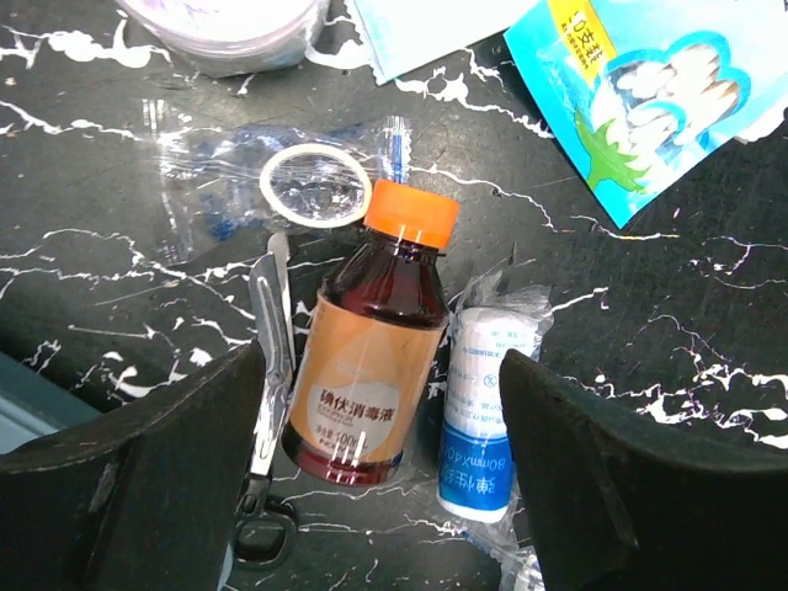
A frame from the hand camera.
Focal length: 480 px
### find the forward offset of the orange cap from the fingertips along the gripper's axis
[centimetres]
Approx. 3.2 cm

### distance from camera to the wrapped bandage roll (centimetres)?
Approx. 18.0 cm

### State whether the wrapped bandage roll appears left or right of the gripper.
Right

### How much lateral travel brings the tool tip in line with the orange cap (centimetres)?
Right: 1.0 cm

